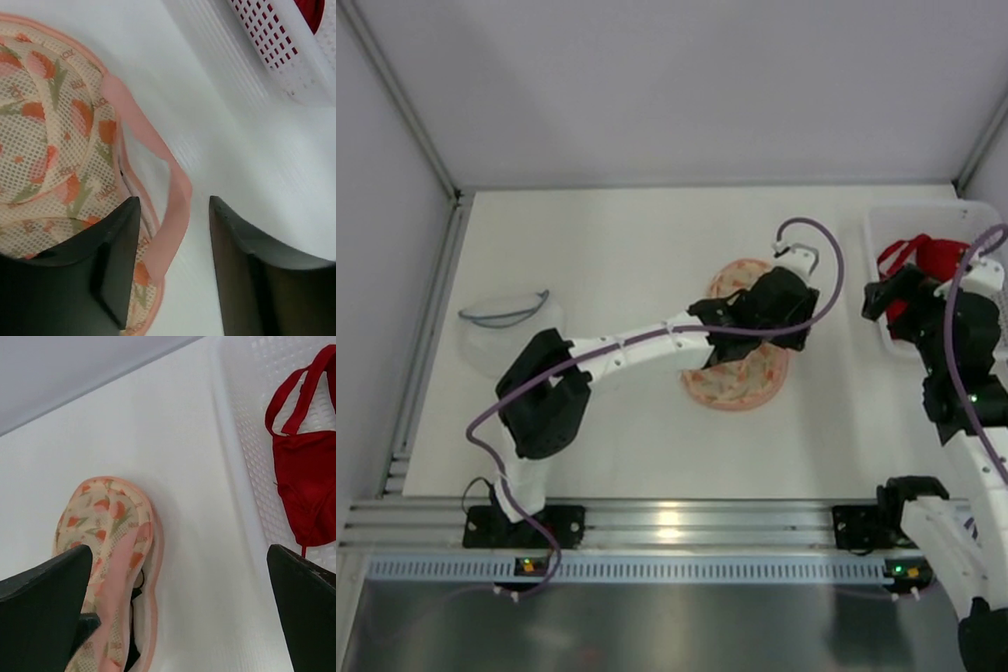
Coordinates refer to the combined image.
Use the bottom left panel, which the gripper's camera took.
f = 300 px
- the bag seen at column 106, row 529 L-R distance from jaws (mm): left by 99
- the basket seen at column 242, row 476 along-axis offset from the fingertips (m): 0.124
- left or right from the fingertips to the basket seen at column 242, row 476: right
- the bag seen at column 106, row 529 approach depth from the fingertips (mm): 149
